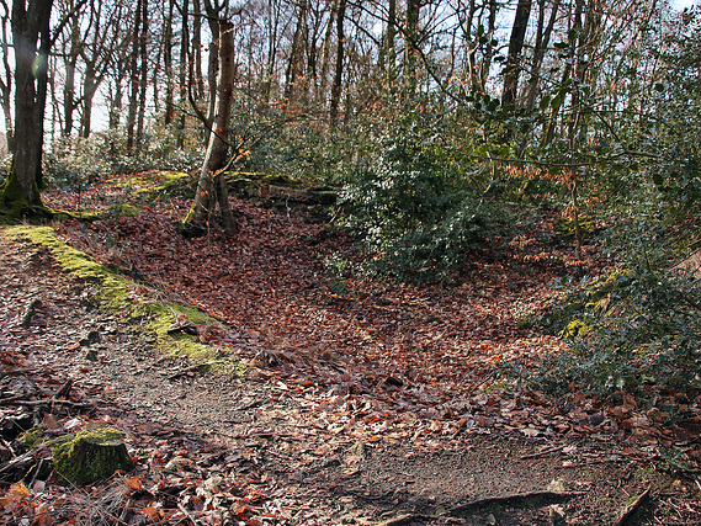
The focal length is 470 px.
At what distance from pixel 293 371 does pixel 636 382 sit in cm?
330

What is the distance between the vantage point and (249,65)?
19.8 m

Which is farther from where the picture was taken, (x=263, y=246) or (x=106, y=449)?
(x=263, y=246)

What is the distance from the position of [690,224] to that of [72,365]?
7.11m

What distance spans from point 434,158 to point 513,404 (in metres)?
6.98

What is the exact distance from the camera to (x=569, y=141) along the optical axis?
7.73 m

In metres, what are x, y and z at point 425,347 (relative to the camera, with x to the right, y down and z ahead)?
(1.15, 1.30, 7.19)

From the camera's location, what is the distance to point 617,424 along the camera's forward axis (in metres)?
3.72

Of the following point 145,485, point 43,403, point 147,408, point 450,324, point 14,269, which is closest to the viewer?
point 145,485

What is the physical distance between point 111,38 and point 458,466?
24235 millimetres

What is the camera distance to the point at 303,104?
1663cm

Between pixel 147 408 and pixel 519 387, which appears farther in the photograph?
pixel 519 387

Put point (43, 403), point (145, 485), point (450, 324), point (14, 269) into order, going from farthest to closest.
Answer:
1. point (450, 324)
2. point (14, 269)
3. point (43, 403)
4. point (145, 485)

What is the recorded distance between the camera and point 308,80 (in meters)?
18.2

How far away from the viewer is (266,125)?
12.8 m

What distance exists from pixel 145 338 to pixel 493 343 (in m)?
4.86

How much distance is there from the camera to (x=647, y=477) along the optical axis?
3.02 metres

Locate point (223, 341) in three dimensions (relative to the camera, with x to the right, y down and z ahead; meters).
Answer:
(-1.53, 0.95, 5.66)

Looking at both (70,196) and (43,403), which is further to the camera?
(70,196)

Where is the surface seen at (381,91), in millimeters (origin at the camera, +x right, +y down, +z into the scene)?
(787, -4372, 11957)

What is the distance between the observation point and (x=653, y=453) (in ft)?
10.6

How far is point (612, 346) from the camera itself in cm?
421

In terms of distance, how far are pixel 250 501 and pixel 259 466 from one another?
471 mm
